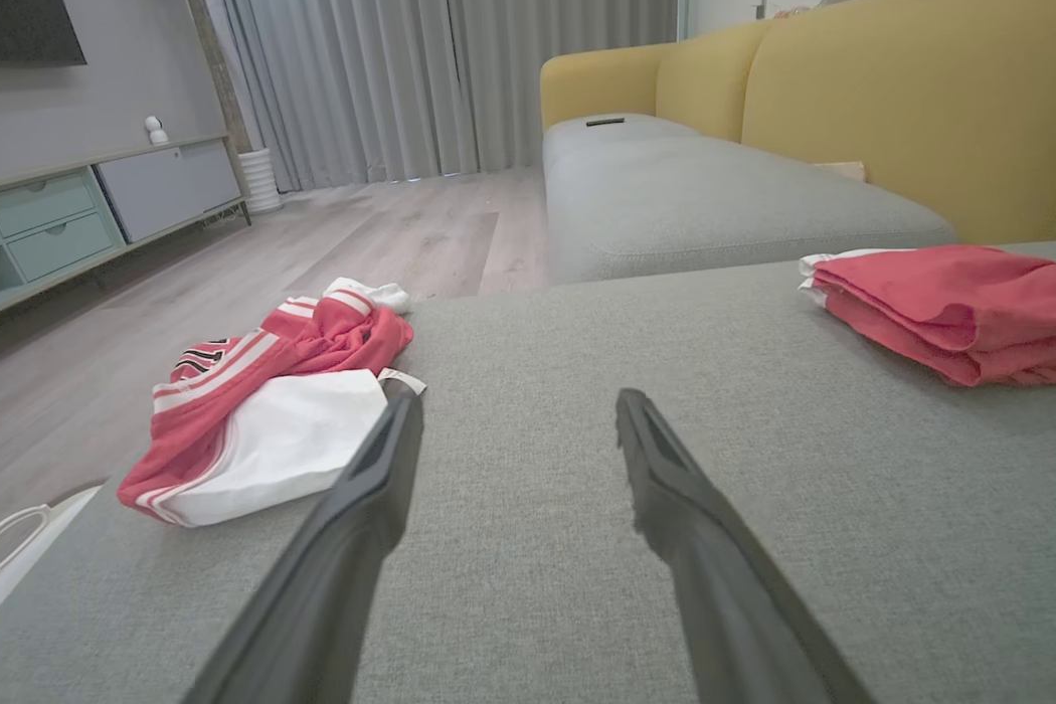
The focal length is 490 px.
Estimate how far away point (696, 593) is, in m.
0.068
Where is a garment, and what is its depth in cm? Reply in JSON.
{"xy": [336, 333], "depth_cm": 37.9}
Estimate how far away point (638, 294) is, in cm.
46.0
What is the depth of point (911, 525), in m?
0.215
